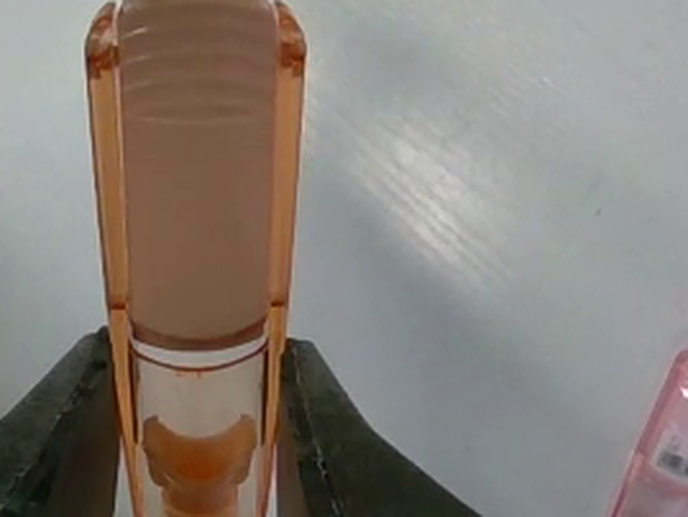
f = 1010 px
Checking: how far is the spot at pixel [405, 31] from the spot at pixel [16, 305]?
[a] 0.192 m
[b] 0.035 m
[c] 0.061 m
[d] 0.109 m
a
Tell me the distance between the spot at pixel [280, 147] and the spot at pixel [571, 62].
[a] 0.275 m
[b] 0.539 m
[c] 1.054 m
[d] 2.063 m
a
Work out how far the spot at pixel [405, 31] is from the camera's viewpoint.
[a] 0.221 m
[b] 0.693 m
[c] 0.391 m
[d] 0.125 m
c
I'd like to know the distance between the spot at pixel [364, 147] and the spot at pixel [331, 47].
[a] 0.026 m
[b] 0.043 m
b
